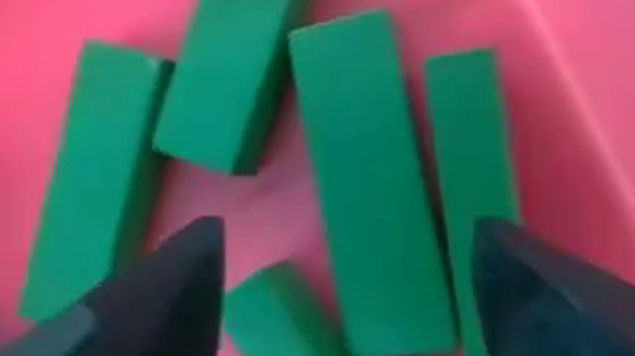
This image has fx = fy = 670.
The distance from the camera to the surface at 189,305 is 80mm.
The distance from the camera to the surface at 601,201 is 146mm.
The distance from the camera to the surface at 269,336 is 147mm.
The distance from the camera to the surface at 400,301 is 139mm.
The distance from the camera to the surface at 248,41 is 153mm.
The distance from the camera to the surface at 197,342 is 86mm.
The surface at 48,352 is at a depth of 63mm.
